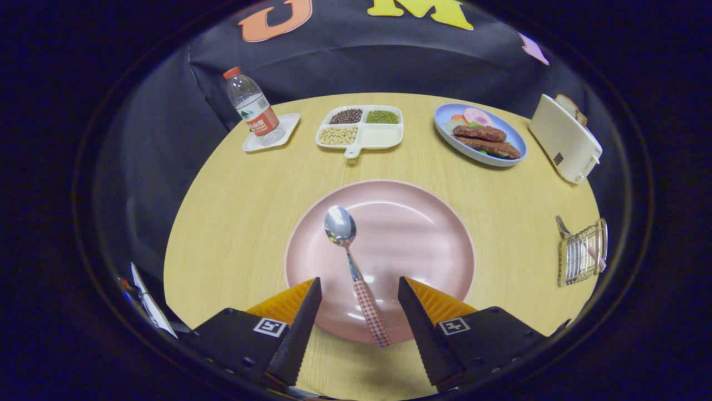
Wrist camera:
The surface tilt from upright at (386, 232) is 89°.
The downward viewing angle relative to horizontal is 60°.
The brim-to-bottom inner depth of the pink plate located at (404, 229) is 21 millimeters.
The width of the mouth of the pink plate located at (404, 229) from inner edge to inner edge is 202 millimeters.
